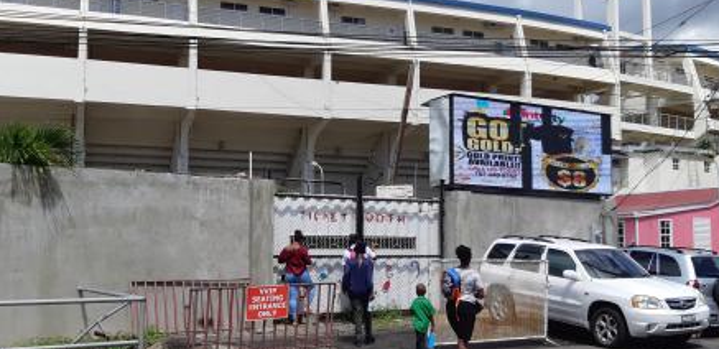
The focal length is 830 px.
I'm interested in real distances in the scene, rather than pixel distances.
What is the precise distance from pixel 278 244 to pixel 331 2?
2728 cm

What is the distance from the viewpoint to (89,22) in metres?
33.5

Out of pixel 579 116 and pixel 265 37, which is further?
pixel 265 37

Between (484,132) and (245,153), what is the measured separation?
23.0m

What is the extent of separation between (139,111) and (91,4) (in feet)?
16.0

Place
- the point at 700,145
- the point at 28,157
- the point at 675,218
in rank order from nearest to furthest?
the point at 28,157
the point at 675,218
the point at 700,145

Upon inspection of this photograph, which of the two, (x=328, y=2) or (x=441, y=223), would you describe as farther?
(x=328, y=2)

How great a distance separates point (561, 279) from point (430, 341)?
12.1ft

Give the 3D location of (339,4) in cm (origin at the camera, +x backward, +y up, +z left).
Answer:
(-4093, 839, 97)

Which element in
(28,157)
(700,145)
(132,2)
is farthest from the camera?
(700,145)

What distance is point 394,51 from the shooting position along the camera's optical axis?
128 ft

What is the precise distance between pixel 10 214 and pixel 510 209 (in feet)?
32.7

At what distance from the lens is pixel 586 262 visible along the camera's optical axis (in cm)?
1366

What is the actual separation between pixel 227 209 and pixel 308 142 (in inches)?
956

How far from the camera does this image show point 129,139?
3669cm

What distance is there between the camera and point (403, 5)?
41.3 metres

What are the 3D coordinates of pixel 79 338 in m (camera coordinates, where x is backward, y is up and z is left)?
(-10.52, -2.09, 3.57)

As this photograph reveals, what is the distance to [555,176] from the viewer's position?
1840cm

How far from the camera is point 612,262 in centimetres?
1382

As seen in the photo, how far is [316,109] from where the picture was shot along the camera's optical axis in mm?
36316

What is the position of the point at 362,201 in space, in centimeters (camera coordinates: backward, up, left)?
(-1573, -52, -6)

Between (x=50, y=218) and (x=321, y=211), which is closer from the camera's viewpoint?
(x=50, y=218)

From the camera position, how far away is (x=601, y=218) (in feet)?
63.0
